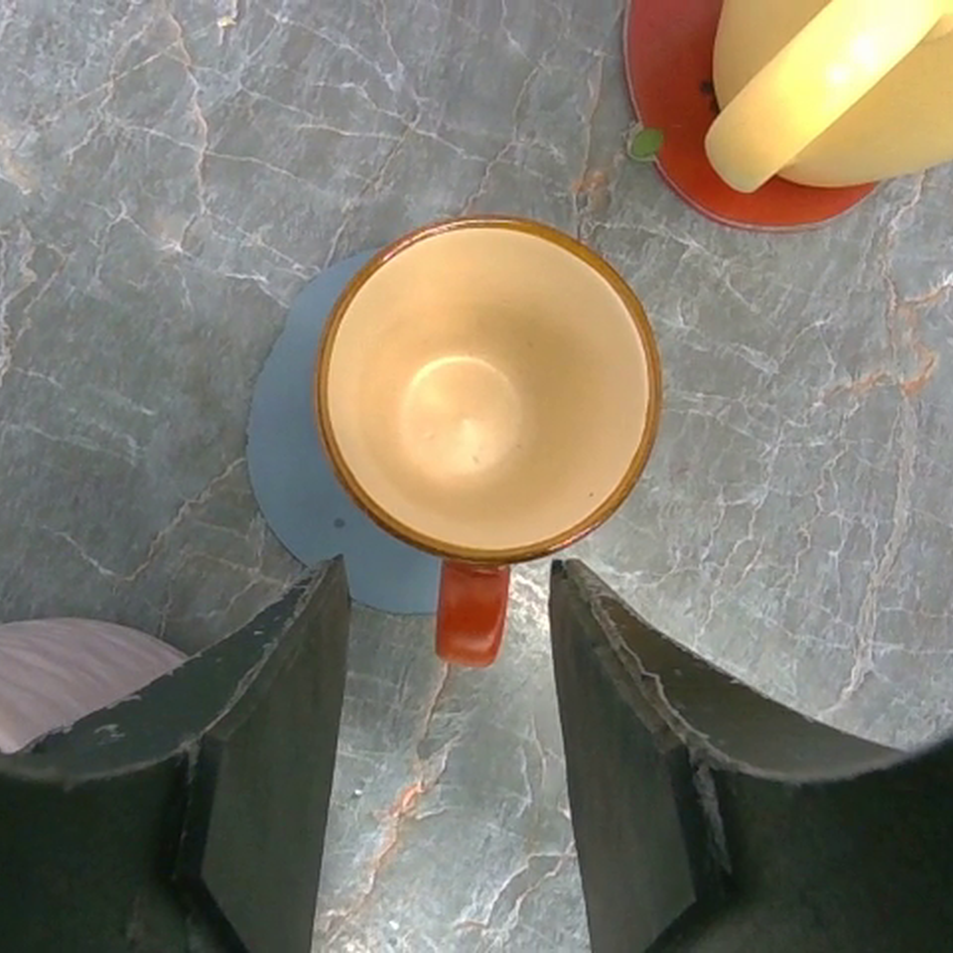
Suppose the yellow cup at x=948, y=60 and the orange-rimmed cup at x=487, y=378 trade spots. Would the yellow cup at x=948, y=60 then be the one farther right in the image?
No
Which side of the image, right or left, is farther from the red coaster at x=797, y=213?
Left
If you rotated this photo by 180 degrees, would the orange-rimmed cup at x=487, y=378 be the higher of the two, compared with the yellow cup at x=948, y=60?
Yes
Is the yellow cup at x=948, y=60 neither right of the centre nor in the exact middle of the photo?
No
